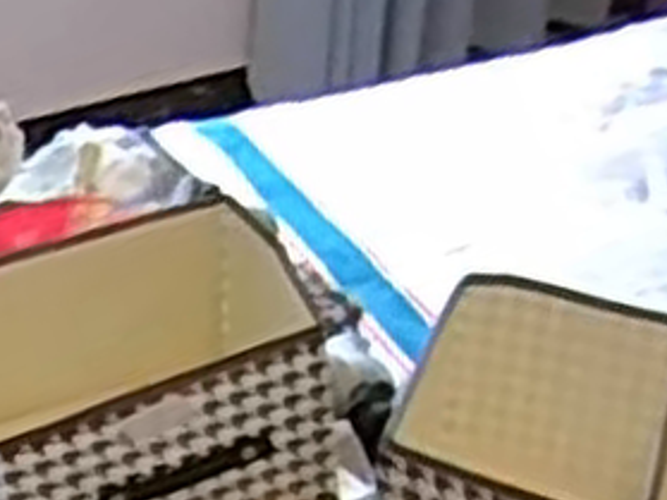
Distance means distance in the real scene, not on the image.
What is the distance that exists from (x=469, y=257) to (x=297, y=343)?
0.542m

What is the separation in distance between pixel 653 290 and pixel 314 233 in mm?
320

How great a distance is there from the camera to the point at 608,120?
1945 millimetres

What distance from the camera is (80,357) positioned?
51.51 inches

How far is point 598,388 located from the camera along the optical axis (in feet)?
4.499

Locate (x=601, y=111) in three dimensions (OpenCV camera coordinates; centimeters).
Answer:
(29.0, -15.0, 196.8)

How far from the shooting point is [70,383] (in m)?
1.306

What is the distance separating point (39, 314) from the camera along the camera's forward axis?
128.3cm

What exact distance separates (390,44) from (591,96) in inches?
33.45

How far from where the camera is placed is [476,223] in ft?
5.850

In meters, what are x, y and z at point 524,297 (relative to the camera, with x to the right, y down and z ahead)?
(0.143, 0.036, 1.351)

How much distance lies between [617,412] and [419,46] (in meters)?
1.550

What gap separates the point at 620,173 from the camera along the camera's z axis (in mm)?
1841

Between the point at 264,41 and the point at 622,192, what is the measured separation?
3.655ft

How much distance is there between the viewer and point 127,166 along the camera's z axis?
1.537 m

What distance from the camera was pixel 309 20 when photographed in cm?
276.6

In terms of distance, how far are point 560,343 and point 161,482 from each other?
348 mm

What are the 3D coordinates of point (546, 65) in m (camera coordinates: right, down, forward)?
(0.249, -0.216, 2.123)
